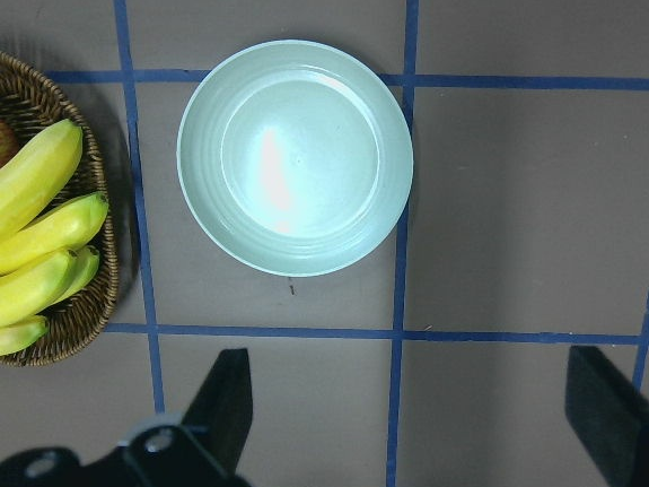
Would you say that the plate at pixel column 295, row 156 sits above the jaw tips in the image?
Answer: Yes.
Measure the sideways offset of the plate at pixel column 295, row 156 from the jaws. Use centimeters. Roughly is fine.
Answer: My estimate is 8 centimeters to the left.
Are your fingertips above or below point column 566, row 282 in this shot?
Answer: The fingertips appear below point column 566, row 282 in the shot.
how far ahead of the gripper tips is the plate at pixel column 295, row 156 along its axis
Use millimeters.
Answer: It's 316 millimeters.
